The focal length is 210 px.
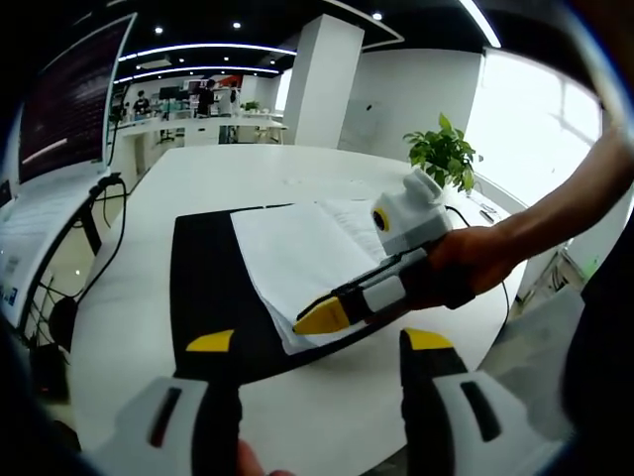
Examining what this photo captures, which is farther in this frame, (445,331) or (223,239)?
(223,239)

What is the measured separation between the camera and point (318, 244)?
0.34m

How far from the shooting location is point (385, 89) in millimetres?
2601

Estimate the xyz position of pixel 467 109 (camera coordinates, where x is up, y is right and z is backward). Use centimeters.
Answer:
(157.2, 180.9, -171.0)

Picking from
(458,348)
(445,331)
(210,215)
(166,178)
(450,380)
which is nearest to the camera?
(450,380)

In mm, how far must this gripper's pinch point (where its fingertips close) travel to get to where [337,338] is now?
108

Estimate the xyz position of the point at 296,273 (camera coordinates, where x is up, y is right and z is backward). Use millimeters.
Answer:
(-48, -31, -281)

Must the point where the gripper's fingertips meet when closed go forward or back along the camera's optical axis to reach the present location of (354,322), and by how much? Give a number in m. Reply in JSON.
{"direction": "forward", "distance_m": 0.057}

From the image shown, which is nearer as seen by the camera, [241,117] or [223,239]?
[223,239]

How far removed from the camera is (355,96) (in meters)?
3.11

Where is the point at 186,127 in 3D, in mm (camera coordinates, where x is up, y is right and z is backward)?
(1155, -1390, -1633)

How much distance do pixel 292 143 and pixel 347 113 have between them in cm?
146.4

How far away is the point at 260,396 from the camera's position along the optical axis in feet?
0.47

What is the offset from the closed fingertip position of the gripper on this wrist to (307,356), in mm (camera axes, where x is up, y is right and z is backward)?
(-62, -16, -73)

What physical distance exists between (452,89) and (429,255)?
298.2 centimetres

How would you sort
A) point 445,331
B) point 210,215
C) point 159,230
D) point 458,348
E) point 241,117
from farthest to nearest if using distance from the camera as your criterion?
point 241,117 → point 210,215 → point 159,230 → point 445,331 → point 458,348

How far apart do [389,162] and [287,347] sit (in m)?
1.38

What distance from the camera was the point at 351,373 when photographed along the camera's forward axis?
17.9 cm

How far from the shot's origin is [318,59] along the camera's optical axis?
203.1 centimetres

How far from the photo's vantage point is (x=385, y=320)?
24.2 cm

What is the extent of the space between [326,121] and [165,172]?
271.7cm

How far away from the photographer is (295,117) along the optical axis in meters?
2.56

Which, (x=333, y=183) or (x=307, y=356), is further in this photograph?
(x=333, y=183)

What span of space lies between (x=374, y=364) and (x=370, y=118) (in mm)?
3563

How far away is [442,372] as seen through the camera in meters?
0.06

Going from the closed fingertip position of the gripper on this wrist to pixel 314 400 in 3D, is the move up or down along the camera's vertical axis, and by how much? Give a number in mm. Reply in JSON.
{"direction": "down", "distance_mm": 91}

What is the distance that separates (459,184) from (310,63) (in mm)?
2482
